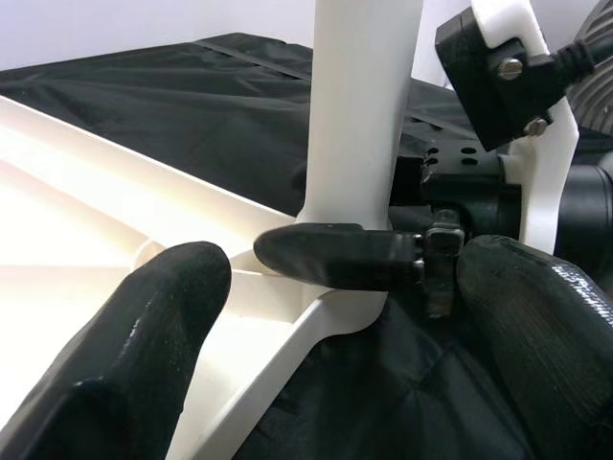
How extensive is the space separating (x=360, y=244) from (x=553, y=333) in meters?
0.06

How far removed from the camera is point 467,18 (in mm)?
105

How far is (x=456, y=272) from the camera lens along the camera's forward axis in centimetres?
11.0

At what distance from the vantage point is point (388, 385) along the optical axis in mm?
150

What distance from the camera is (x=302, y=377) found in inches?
5.94

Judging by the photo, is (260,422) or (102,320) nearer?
(102,320)

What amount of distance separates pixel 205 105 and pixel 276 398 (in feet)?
0.98

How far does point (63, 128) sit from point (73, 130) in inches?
0.43

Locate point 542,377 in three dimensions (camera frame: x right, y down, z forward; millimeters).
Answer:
(39, 25, 65)

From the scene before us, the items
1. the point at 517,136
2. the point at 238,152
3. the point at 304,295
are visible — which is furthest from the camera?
the point at 238,152

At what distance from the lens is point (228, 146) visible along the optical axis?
0.30 m

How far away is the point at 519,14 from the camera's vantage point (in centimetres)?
10.0

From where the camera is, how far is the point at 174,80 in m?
0.42

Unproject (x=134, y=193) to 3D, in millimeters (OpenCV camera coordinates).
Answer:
(-95, -20, 211)

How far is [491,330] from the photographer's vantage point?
0.268ft

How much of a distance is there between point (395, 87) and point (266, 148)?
0.615 feet

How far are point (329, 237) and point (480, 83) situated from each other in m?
0.06

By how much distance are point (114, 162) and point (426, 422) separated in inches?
7.95

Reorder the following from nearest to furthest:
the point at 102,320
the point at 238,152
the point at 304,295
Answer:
the point at 102,320, the point at 304,295, the point at 238,152

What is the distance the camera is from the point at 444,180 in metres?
0.14

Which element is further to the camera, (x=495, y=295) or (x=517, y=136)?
(x=517, y=136)

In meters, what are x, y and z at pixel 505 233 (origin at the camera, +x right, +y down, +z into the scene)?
(0.067, 0.001, 0.132)

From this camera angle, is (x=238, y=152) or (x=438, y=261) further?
(x=238, y=152)
